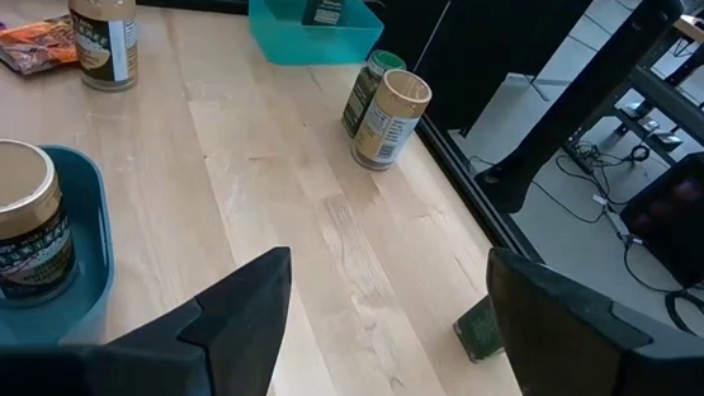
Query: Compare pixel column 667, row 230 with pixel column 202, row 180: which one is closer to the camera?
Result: pixel column 202, row 180
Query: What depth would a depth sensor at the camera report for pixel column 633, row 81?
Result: roughly 229.7cm
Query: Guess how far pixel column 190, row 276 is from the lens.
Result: roughly 34.9cm
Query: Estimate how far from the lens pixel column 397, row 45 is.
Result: roughly 159.4cm
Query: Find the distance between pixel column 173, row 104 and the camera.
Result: roughly 47.1cm
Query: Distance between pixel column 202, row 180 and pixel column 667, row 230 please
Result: roughly 237.8cm
